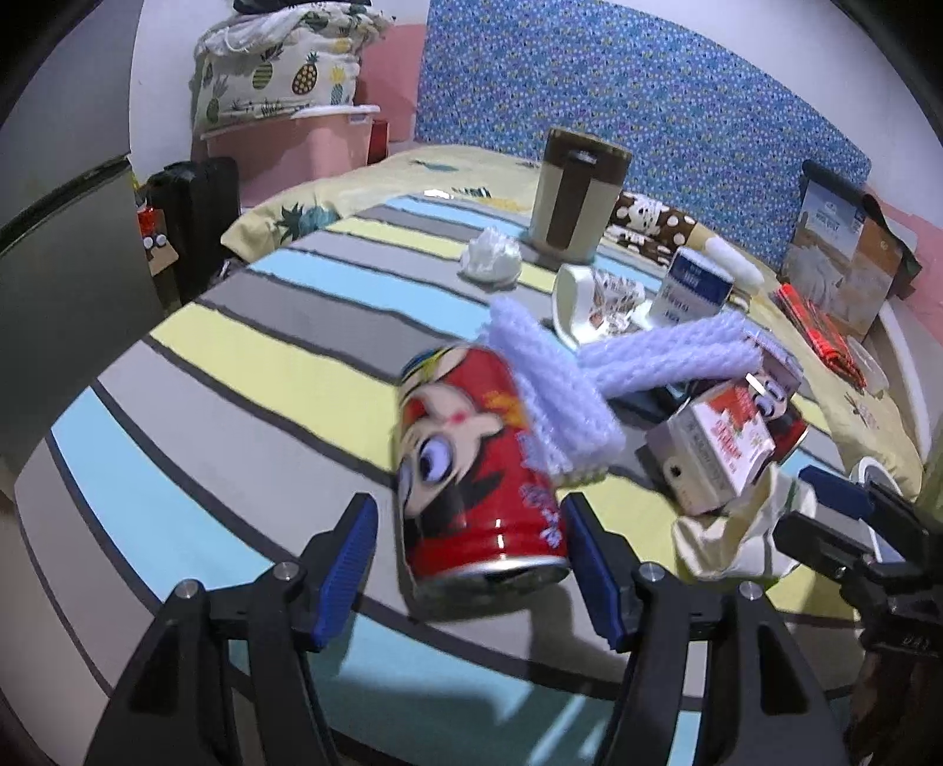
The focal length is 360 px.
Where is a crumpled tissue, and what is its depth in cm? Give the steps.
Location: (490, 256)
Opposite edges: (465, 246), (520, 274)
Apparent size = sqrt((520 - 465)^2 + (274 - 246)^2) = 62 px
True size ≈ 4.6 cm
Distance = focal length * true size / apparent size = 360 * 4.6 / 62 = 26.7 cm
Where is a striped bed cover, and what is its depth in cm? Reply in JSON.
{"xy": [236, 383], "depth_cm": 16.5}
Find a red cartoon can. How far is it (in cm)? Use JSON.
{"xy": [472, 472], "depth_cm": 9.9}
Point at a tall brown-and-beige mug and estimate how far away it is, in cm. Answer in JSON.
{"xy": [578, 194], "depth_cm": 25.8}
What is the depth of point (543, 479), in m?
0.105
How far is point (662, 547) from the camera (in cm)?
14.1
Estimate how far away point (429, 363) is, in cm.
12.8
